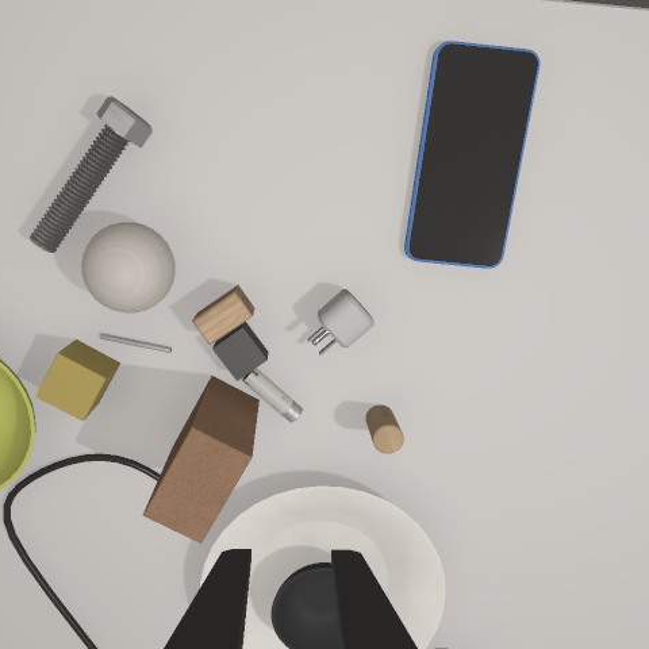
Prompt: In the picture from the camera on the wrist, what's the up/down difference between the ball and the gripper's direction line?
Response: 5.2 cm up

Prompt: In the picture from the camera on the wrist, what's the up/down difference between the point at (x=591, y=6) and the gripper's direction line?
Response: 21.8 cm up

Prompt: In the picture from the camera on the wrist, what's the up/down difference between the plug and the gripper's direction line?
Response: 1.2 cm up

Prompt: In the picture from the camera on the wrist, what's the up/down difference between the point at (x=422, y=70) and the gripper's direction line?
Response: 17.8 cm up

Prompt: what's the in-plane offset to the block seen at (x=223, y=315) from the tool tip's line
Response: 4.7 cm left, then 1.5 cm up

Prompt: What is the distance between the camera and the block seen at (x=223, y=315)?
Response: about 39.5 cm

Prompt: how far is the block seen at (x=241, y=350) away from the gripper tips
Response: about 26.2 cm

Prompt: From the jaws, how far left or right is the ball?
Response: 10.3 cm left

